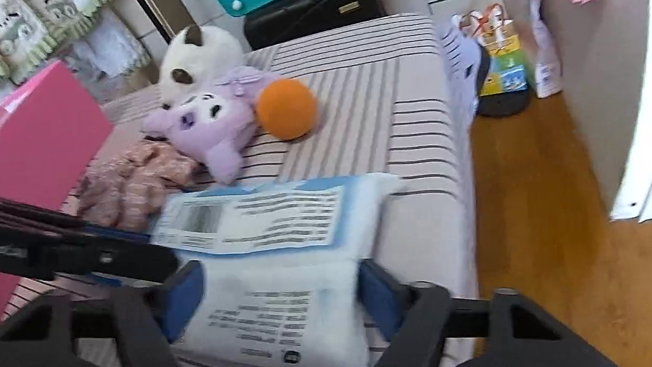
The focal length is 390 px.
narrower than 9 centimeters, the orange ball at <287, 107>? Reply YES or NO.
YES

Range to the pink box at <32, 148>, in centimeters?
33.8 centimeters

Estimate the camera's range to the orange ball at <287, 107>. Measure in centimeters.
24.2 centimeters

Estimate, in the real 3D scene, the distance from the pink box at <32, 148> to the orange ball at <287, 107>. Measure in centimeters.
27.6 centimeters

